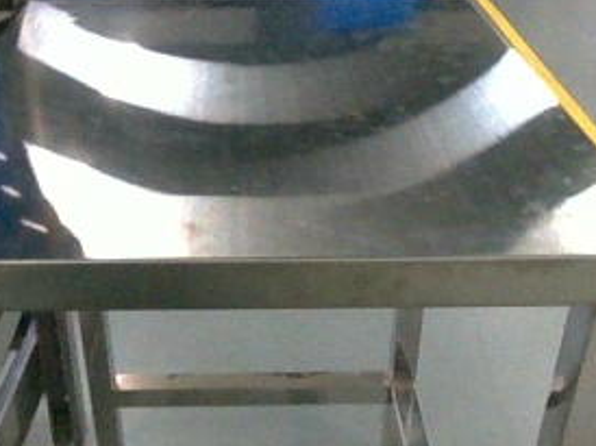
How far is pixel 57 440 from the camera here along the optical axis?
1.382m

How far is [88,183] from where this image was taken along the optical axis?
0.634 meters

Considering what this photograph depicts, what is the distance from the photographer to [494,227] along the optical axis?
0.585 meters

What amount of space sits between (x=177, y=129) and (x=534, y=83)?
340 millimetres

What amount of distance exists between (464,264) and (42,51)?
54.8cm

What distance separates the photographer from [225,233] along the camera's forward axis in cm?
57.4

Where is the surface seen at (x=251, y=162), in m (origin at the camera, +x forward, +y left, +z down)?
(0.677, 0.037, -0.047)

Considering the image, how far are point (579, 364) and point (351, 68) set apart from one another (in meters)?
0.390

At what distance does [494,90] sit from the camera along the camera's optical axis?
0.824m

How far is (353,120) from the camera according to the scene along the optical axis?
0.755 meters

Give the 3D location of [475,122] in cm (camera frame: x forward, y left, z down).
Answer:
(75.1, -14.8, -8.4)

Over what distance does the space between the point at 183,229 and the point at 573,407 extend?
30.0cm

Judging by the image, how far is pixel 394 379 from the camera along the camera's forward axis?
1356mm

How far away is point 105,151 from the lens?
0.688 meters

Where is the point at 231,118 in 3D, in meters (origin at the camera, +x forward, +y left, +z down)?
(0.756, 0.058, -0.090)

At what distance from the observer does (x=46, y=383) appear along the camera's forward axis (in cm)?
132.8

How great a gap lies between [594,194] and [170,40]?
1.655 ft
